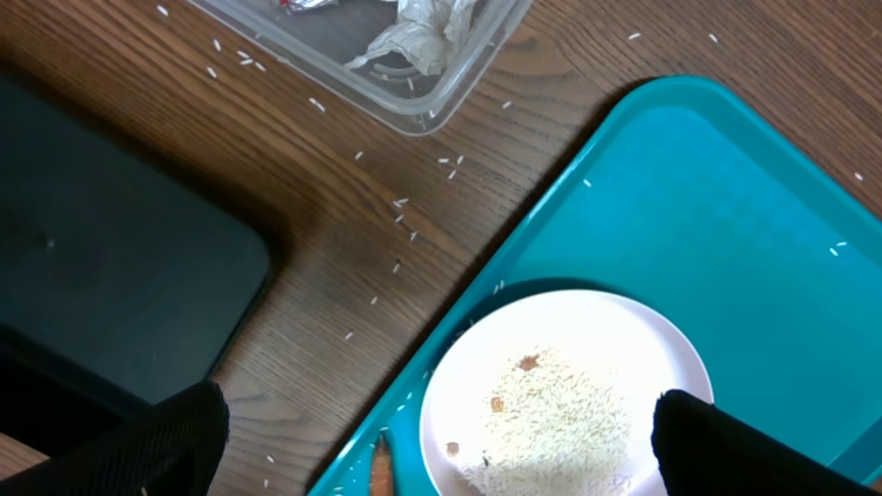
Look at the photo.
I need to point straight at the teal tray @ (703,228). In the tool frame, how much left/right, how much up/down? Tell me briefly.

You'd move 16.4 cm to the right and 3.8 cm down.

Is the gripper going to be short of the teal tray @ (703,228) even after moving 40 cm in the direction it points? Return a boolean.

false

